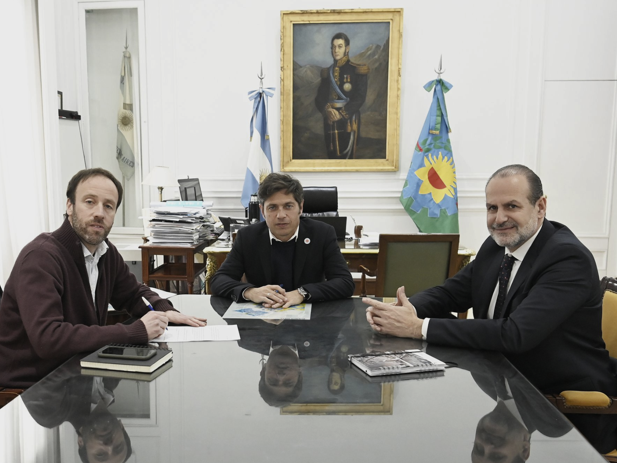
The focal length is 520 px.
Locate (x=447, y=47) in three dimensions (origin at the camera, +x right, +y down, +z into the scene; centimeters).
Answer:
(142, -189, 533)

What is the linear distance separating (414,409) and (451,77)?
4798mm

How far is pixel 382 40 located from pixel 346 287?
377cm

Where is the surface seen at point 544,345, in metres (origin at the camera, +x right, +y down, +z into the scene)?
(0.76, 0.37, 1.69)

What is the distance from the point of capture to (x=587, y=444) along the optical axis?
104 cm

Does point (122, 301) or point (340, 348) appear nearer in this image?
point (340, 348)

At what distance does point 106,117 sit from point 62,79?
571 mm

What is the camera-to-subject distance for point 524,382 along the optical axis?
4.40 ft

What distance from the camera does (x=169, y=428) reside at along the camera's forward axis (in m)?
1.07

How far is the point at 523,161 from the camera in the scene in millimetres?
5414

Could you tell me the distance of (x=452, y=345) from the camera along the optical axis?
1.63 metres

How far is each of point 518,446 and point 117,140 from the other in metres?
5.48

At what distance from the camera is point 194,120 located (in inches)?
219

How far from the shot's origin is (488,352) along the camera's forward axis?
1.60m

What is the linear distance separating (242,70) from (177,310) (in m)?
4.00

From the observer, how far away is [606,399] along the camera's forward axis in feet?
5.02

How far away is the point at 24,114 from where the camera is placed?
3748 millimetres

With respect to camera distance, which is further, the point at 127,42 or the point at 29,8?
the point at 127,42

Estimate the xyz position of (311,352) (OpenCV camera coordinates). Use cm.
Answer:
(1, 36, 152)

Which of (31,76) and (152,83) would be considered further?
(152,83)

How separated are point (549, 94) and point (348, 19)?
2.19 meters

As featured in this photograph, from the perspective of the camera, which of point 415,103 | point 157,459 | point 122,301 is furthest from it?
point 415,103

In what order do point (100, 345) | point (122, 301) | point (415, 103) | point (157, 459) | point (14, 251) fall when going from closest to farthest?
point (157, 459), point (100, 345), point (122, 301), point (14, 251), point (415, 103)
